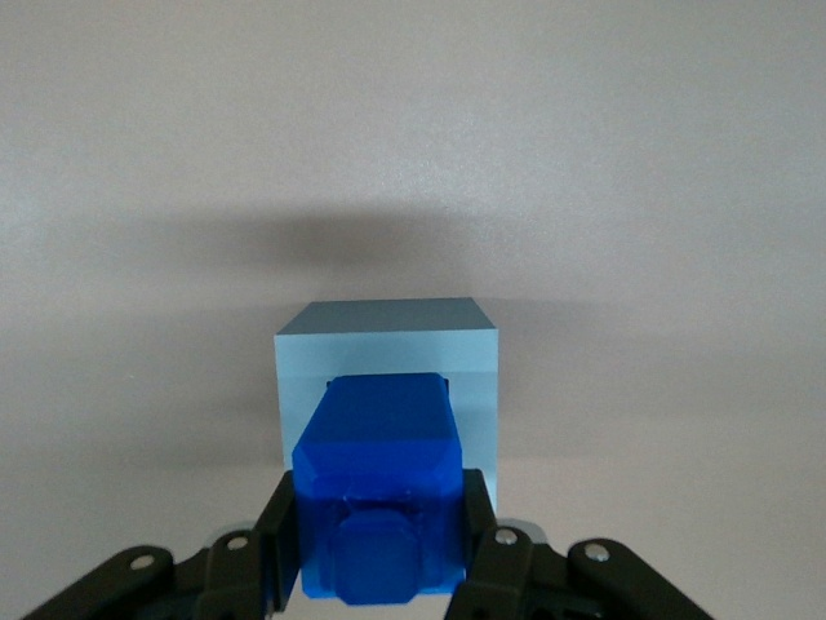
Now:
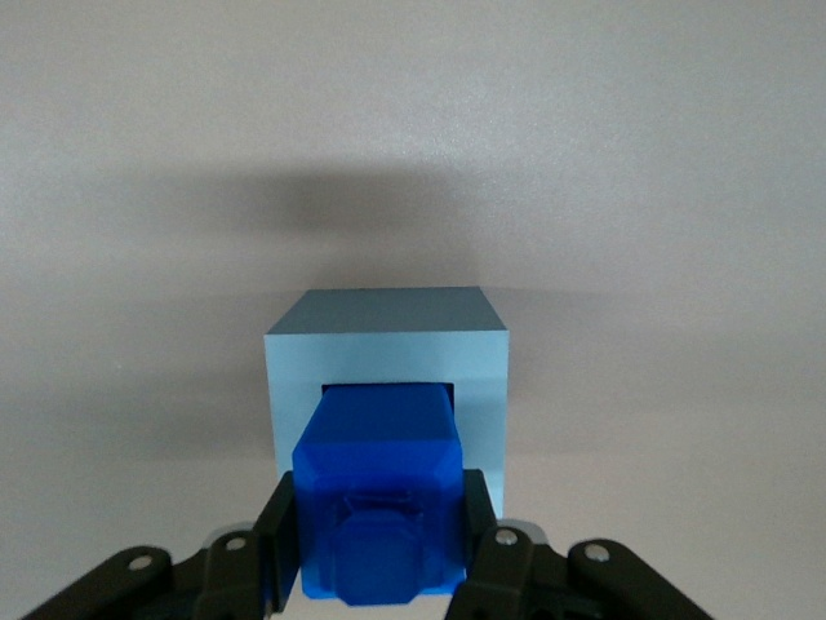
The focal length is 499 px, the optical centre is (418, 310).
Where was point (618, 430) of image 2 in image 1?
[607, 434]
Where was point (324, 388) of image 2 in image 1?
[328, 384]
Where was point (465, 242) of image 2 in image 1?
[457, 256]
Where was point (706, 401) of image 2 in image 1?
[689, 404]
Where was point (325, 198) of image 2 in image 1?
[328, 216]
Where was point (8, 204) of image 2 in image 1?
[33, 225]
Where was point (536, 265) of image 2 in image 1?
[524, 277]
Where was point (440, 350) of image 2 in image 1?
[436, 347]
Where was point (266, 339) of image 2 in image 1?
[276, 339]
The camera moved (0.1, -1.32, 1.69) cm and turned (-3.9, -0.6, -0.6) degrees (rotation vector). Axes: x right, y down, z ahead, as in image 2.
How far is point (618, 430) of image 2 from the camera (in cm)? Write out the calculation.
In image 1: (607, 434)
Lens distortion: small
Without the rotation = (607, 434) rotated by (3.9, 0.6, 0.6) degrees = (609, 401)
Shift in y = 401 - 430 = -29 px
Pixels from centre = 401 - 310 = 91 px
Depth = (focal length × move down - pixels from centre × move ahead) / shift = (499 × (-1.32) - 91 × 1.69) / (-29) = (-658.68 - 153.79) / (-29) = -812.47 / (-29) = 28.0 cm
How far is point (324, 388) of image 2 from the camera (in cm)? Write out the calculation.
In image 1: (328, 384)
Lens distortion: small
Without the rotation = (328, 384) rotated by (3.9, 0.6, 0.6) degrees = (333, 349)
Shift in y = 349 - 388 = -39 px
Pixels from centre = 349 - 310 = 39 px
Depth = (focal length × move down - pixels from centre × move ahead) / shift = (499 × (-1.32) - 39 × 1.69) / (-39) = (-658.68 - 65.91) / (-39) = -724.59 / (-39) = 18.6 cm
